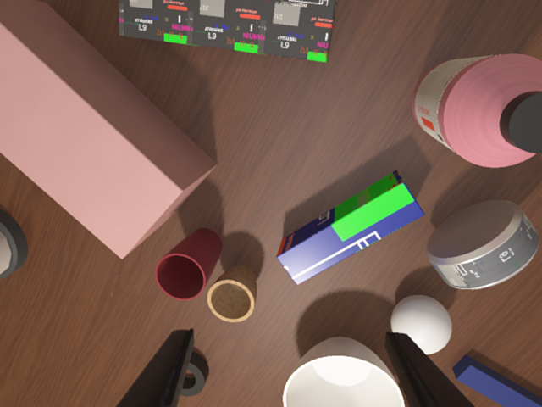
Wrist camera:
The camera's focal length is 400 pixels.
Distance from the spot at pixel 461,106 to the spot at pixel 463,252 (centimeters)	13 centimetres
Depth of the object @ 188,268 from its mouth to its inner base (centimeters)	7 centimetres
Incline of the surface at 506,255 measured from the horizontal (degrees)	13 degrees
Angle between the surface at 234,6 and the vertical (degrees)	90 degrees
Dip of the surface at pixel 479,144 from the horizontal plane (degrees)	57 degrees
